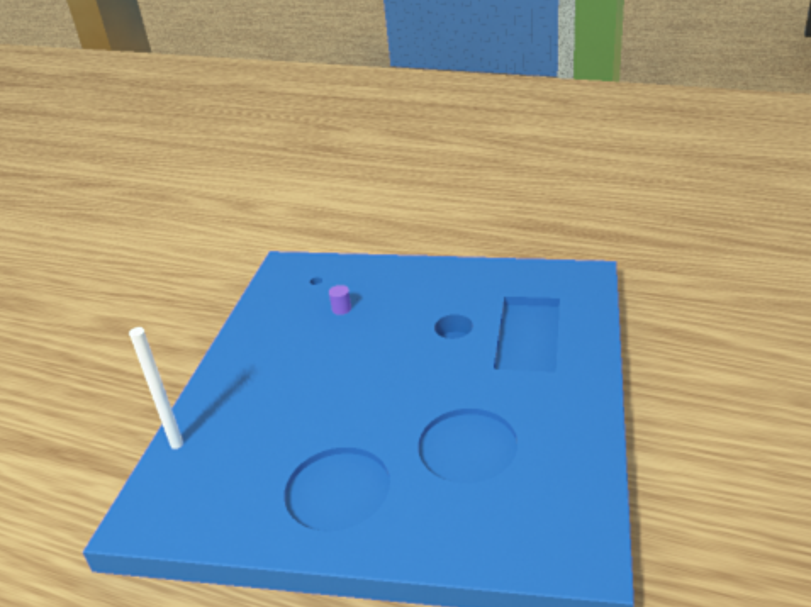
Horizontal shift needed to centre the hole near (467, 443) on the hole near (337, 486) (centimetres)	5.2
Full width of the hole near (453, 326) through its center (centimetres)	1.8
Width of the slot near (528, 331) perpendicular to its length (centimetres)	2.7
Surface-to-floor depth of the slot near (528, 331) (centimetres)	0.5
